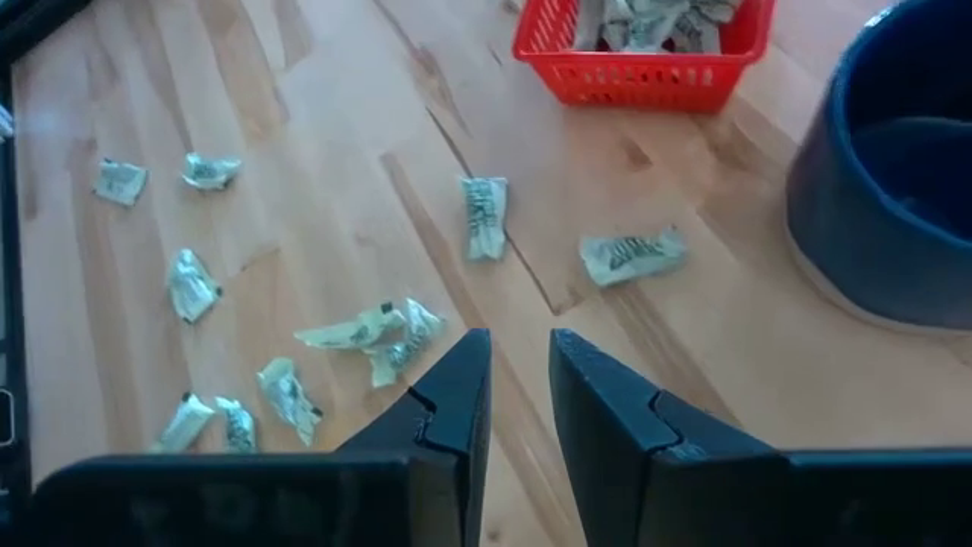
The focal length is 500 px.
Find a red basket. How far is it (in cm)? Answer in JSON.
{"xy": [679, 81], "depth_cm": 23.2}
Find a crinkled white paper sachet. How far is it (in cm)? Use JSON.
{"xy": [623, 259], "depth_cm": 24.3}
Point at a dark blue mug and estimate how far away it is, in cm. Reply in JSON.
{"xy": [883, 240], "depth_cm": 15.6}
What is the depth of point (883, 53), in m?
0.17
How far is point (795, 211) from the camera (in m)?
0.20
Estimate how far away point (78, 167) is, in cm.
43.3
